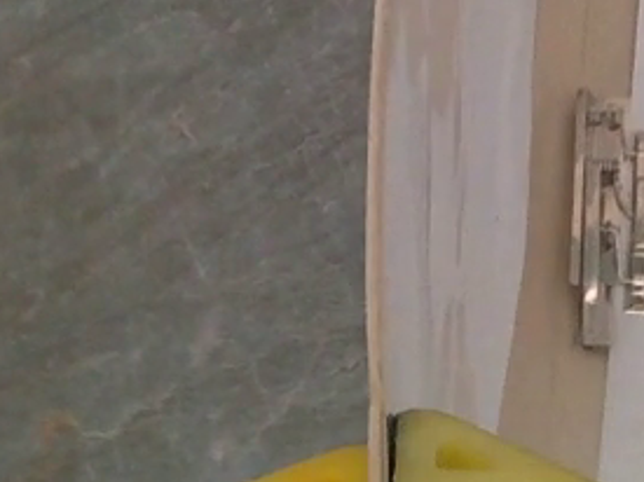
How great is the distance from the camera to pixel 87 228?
43.0 centimetres

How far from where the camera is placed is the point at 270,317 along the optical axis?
0.377 metres

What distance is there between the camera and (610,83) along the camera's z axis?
0.350 meters

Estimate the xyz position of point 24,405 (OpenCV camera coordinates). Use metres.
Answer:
(-0.126, 0.069, 0.410)

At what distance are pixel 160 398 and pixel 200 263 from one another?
5.7 cm

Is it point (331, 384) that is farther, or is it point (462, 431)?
point (331, 384)

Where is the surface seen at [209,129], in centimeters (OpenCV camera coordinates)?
(-5.1, -5.1, 42.2)

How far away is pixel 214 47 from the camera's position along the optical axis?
438 millimetres

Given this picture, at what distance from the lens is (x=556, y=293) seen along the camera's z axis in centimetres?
32.7

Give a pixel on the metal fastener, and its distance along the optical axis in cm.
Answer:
(617, 221), 32.3 cm

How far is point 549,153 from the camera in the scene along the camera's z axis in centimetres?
34.4

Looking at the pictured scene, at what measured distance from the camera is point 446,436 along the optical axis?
9.0 cm

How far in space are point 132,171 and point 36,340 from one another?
0.278 ft

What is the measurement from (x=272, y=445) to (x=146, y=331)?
7.8 cm

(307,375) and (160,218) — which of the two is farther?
(160,218)

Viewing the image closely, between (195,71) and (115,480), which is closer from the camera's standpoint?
(115,480)

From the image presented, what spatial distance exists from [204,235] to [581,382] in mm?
171

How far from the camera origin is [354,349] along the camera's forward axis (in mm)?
358
